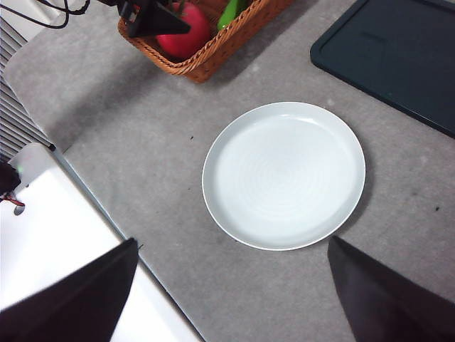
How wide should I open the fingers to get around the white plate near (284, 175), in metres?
My estimate is 0.186 m.
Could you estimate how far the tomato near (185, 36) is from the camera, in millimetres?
That's 450 mm.
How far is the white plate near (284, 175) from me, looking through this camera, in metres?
0.377 m, roughly.
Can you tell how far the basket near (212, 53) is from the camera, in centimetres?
Roughly 42.5 cm.
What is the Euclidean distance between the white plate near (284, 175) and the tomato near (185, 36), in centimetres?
I get 24.2 cm.
